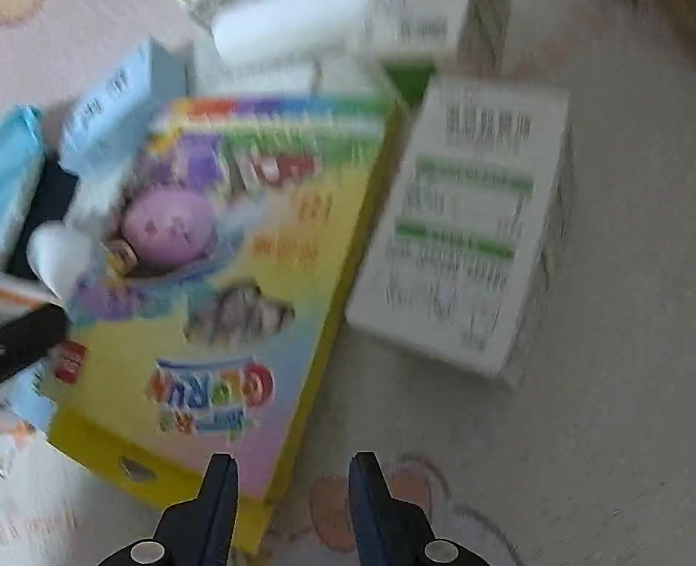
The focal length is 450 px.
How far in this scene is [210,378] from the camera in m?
0.16

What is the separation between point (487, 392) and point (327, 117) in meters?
0.13

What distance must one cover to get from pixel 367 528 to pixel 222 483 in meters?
0.03

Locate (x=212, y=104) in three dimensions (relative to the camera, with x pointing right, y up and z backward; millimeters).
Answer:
(-66, 93, -212)

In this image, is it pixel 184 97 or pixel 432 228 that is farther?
pixel 184 97

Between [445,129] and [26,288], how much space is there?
25.3 cm

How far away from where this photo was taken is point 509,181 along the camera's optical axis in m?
0.12

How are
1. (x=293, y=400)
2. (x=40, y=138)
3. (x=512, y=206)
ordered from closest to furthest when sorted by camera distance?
(x=512, y=206)
(x=293, y=400)
(x=40, y=138)

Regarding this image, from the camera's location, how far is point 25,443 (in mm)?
258

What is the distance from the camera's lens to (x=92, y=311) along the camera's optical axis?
190 millimetres

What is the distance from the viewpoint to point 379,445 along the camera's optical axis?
0.15 meters

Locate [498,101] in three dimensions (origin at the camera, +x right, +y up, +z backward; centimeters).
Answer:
(4.8, 5.8, -12.9)

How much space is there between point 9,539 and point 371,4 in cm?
43.4

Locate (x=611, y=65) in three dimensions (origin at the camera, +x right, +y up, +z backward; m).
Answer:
(0.116, 0.096, -0.154)

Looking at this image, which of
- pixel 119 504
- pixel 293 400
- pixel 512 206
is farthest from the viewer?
pixel 119 504

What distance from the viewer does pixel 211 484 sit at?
0.09 metres

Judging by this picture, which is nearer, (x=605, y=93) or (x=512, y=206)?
(x=512, y=206)

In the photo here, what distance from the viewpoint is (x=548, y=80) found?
16.5 centimetres

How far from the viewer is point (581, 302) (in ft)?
0.45

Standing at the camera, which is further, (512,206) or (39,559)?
(39,559)

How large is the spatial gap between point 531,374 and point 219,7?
27.9cm

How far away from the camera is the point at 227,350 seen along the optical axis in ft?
0.53

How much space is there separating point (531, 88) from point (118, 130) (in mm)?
248
